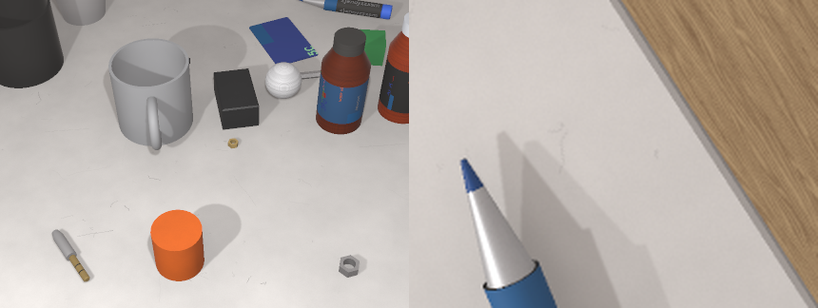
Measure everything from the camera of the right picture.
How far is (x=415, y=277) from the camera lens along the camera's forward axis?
21.9 cm

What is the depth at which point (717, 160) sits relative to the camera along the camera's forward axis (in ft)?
0.680

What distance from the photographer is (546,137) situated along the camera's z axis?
0.677 feet

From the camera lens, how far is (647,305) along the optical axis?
0.218m

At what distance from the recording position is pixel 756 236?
21.1cm

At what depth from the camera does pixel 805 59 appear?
1.071 m

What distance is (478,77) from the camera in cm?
20.3

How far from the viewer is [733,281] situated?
0.705 feet
